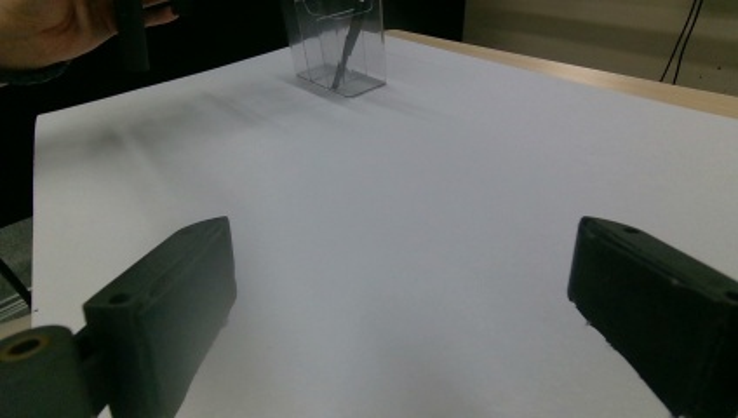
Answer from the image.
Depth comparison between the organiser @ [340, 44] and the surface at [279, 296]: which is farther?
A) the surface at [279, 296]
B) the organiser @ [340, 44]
B
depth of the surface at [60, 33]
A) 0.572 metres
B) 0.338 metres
B
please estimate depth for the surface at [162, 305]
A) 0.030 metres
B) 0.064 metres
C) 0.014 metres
B
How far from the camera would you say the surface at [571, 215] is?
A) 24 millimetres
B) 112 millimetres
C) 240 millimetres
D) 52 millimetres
C
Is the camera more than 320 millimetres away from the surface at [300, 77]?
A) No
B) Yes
B
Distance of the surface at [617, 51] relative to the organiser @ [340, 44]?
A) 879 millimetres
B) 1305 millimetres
B
